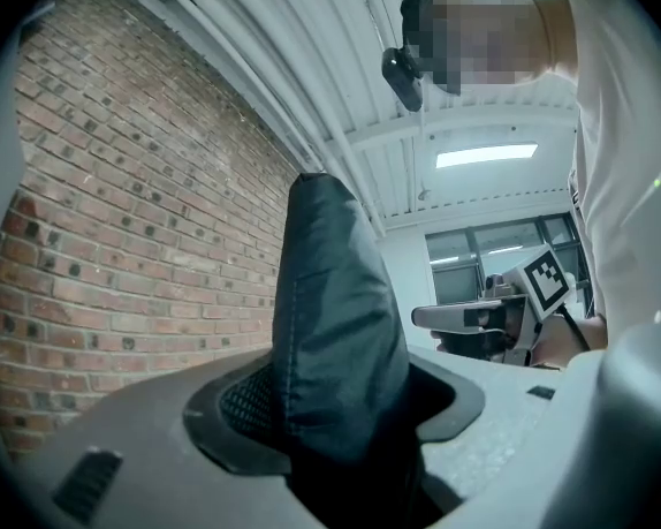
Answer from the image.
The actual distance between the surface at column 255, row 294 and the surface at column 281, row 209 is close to 60.1 centimeters.
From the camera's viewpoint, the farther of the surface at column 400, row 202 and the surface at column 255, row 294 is the surface at column 400, row 202.
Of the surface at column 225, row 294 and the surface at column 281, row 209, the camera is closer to the surface at column 225, row 294.
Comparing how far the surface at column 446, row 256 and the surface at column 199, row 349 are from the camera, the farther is the surface at column 446, row 256.
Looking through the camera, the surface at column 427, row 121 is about 116.0 centimeters away.
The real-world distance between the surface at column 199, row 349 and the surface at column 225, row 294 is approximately 24.3 centimeters.
